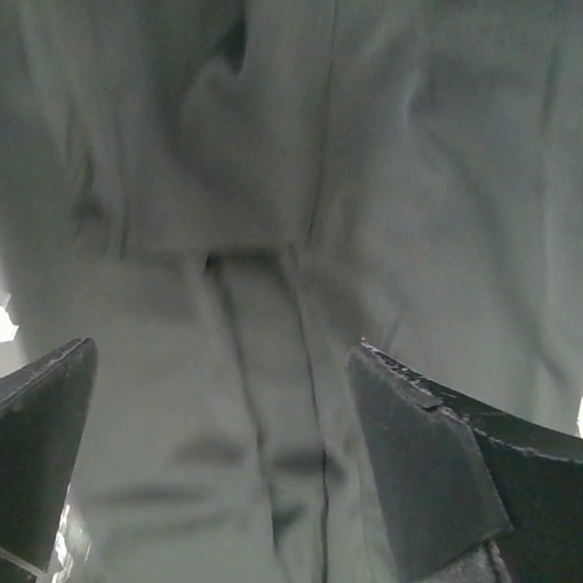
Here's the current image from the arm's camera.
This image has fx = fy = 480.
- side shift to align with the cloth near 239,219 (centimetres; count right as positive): 0.6
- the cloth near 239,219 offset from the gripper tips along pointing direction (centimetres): 5.4
